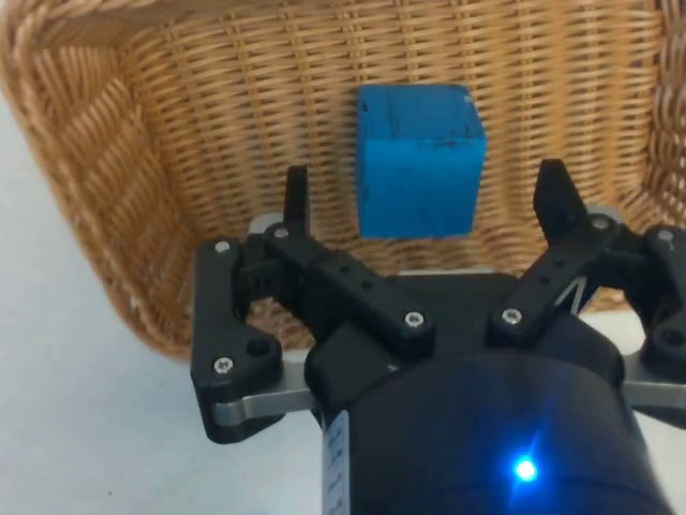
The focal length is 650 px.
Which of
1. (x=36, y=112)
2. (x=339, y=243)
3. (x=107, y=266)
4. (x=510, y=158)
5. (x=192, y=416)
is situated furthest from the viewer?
(x=192, y=416)

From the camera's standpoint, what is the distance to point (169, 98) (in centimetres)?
30.2

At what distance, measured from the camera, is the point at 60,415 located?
46.5cm

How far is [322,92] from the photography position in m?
0.301

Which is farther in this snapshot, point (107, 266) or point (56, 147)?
point (107, 266)

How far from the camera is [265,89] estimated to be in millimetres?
301

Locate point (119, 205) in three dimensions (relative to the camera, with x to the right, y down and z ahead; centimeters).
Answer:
(-10.2, -2.9, 29.7)

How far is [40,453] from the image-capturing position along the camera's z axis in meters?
0.492

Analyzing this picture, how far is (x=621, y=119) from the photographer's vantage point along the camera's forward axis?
31.6cm

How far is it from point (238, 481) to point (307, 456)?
0.209 feet

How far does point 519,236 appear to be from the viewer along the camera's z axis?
13.78 inches

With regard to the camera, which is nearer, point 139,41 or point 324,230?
point 139,41

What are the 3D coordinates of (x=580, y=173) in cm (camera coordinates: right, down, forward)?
(11.9, -4.9, 33.3)

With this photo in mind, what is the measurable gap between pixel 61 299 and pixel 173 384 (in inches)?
3.74

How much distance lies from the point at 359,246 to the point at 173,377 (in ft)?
0.571

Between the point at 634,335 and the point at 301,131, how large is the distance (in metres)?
0.260

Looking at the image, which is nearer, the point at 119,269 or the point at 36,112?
the point at 36,112

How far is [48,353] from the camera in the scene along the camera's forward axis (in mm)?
425

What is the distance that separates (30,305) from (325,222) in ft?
0.633

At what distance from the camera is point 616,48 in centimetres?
29.3

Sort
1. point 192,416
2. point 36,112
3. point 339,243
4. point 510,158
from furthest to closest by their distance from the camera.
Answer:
point 192,416
point 339,243
point 510,158
point 36,112

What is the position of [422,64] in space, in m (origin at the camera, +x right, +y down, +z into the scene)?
(0.035, -0.092, 0.296)

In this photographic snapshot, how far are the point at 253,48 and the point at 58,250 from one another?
0.564 feet
